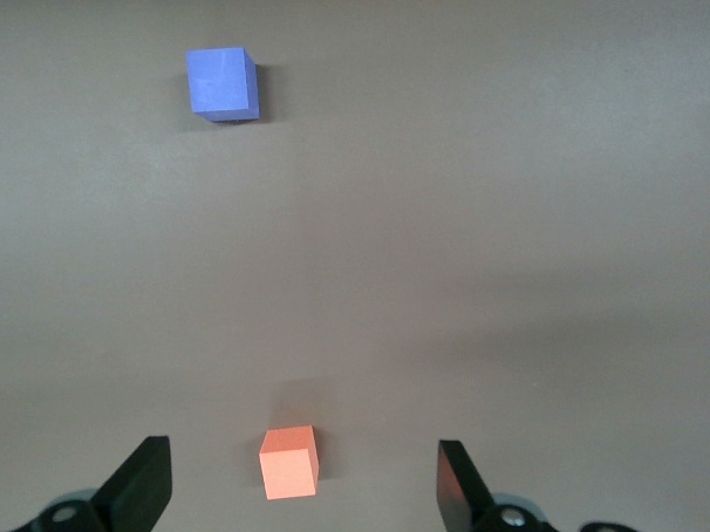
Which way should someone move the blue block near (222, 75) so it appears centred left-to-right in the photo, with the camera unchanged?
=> Right
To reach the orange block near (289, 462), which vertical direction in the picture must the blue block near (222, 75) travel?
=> Down
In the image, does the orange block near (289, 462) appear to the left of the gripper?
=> Yes
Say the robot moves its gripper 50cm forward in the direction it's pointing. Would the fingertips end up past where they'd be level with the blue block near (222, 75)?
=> Yes
